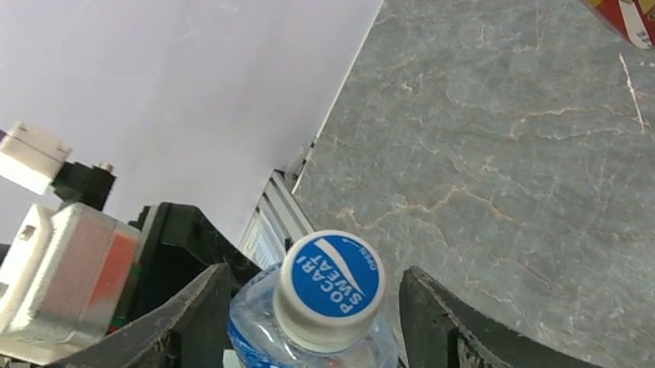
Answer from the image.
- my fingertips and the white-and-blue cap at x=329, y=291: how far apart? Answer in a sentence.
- From the end effector fingertips to the white-and-blue cap at x=329, y=291 it is 17 mm.
